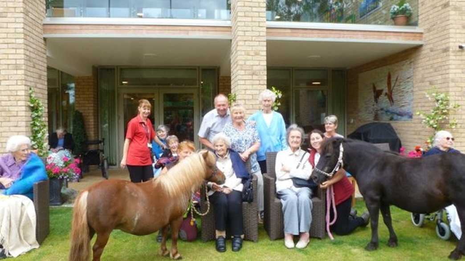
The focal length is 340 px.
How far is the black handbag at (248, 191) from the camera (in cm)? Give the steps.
Edge pixels: (247, 178), (248, 202)
True size ≈ 27.7 cm
Size in the image = √((248 − 247)² + (202 − 178)²) = 24 px
Depth = focal length × true size / size in the image = 340 × 27.7 / 24 = 392.4 cm
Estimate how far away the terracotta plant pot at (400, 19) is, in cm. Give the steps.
Edge pixels: (392, 19), (409, 19)
True size ≈ 35.0 cm
Size in the image = 409 − 392 = 17 px
Depth = focal length × true size / size in the image = 340 × 35.0 / 17 = 700.0 cm
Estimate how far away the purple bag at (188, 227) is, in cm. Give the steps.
Edge pixels: (189, 212), (189, 241)
True size ≈ 33.6 cm
Size in the image = 241 − 212 = 29 px
Depth = focal length × true size / size in the image = 340 × 33.6 / 29 = 393.9 cm
